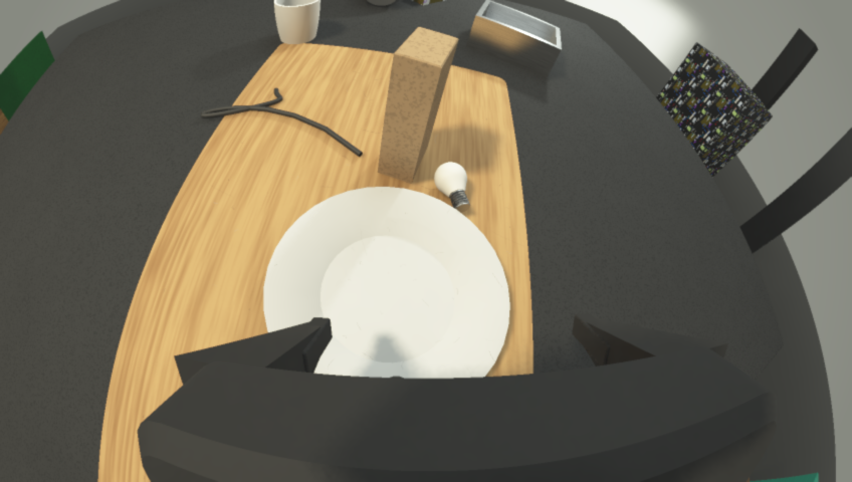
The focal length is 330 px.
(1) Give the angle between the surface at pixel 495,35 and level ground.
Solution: 90°
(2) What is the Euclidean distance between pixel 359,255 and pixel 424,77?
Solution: 11 centimetres
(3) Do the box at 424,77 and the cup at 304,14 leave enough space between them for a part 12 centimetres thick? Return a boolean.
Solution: true
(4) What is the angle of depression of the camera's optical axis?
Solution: 59°
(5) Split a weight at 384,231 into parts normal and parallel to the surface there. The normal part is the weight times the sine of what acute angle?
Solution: 63°
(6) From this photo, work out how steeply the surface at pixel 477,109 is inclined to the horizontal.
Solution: 0°
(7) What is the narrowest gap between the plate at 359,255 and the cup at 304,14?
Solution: 23 centimetres
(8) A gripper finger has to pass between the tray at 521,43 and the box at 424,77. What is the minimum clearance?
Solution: 21 centimetres
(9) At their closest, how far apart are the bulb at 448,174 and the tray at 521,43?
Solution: 23 centimetres
